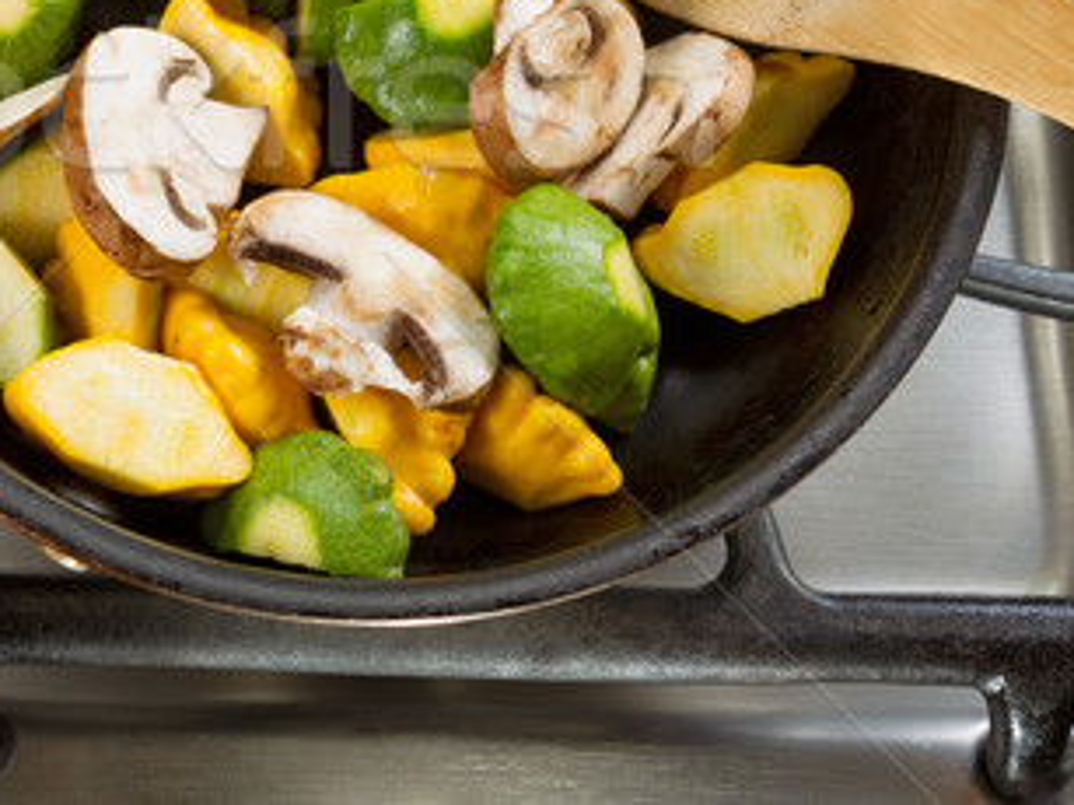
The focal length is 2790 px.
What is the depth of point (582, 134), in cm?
54.1
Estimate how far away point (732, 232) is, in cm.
54.2
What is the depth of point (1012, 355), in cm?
60.1
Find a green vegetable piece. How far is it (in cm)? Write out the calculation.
Position in the image: (575, 302)
Edges: (526, 190), (627, 428)
Size in pixels = √((627 - 526)² + (428 - 190)²) = 259 px
Physical size ≈ 4.9 cm
Distance = focal length · physical size / size in pixels = 2790 · 4.9 / 259 = 52.8 cm
